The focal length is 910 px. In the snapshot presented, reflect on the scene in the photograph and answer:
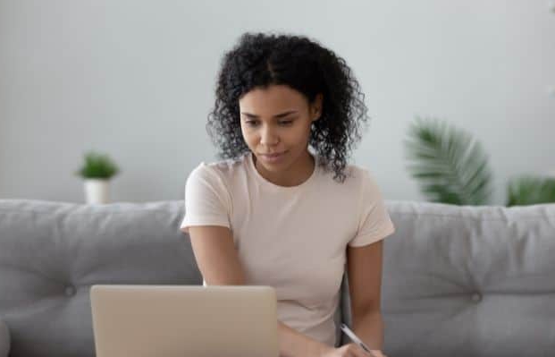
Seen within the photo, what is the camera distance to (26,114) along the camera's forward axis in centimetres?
430

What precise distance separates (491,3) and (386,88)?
64cm

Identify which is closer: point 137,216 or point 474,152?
point 137,216

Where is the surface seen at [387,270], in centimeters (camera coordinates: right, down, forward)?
(26, 22, 217)

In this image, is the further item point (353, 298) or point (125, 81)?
point (125, 81)

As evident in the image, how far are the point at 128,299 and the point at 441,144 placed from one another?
3.05 metres

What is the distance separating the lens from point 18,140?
4.30 m

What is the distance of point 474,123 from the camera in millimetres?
4350

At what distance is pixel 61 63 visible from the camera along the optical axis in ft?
14.1

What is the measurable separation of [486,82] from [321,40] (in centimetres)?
81

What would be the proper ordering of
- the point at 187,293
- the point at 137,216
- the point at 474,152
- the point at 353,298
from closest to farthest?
the point at 187,293, the point at 353,298, the point at 137,216, the point at 474,152

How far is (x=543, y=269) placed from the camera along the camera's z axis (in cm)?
217

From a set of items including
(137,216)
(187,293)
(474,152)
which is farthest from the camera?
(474,152)

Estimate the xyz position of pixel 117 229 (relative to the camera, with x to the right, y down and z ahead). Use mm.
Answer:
(-384, 122, 2198)

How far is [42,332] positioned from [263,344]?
3.34ft

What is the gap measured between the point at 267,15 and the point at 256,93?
2.71m

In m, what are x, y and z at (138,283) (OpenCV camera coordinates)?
(-0.33, 0.25, 2.17)

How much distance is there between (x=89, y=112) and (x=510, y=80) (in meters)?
2.00

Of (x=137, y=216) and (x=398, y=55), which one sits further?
(x=398, y=55)

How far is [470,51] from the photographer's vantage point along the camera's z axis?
4353 millimetres

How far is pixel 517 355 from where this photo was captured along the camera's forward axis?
7.02 ft

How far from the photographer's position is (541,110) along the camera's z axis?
4369 millimetres

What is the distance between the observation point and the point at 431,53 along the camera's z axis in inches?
171
